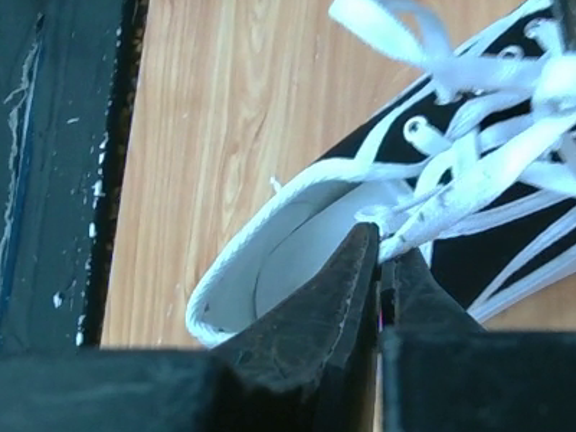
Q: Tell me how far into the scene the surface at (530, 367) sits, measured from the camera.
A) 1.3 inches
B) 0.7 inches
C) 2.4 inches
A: A
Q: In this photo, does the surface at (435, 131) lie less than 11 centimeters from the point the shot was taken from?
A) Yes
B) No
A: B
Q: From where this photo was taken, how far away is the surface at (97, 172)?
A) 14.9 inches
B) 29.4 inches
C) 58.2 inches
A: A
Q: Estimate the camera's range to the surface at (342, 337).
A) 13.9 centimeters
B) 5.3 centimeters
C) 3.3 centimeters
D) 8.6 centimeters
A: D
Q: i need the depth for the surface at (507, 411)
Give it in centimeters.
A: 3.1 centimeters
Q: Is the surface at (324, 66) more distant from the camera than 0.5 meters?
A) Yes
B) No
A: B
